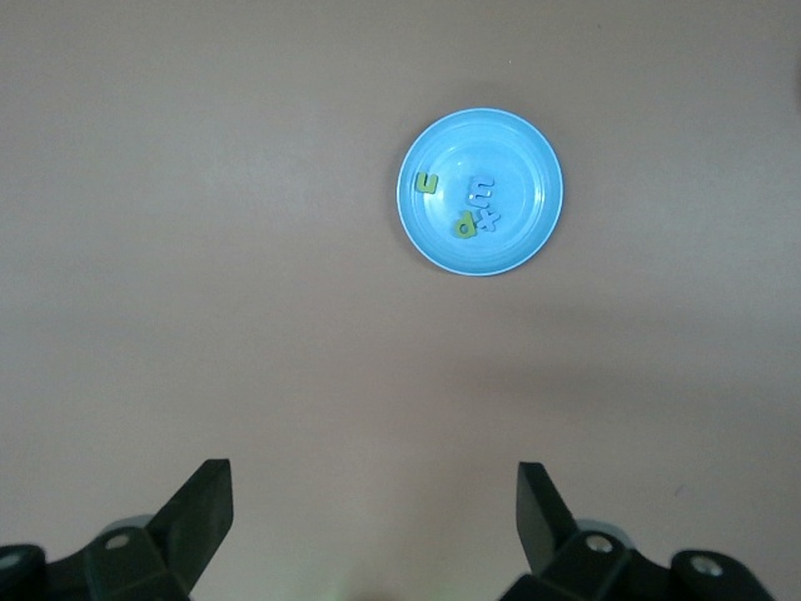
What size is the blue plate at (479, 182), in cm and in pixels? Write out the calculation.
Actual size ≈ 19.9 cm
Edge pixels: (479, 108), (479, 274)
Apparent size = 274 − 108 = 166 px
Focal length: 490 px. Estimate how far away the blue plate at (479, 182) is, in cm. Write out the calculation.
Distance = focal length × actual size / apparent size = 490 × 19.9 / 166 = 58.7 cm
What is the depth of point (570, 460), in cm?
65.5
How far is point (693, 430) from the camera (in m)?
0.638
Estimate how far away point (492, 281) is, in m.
0.626
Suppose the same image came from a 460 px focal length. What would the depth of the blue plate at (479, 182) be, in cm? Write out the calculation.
Distance = focal length × actual size / apparent size = 460 × 19.9 / 166 = 55.1 cm
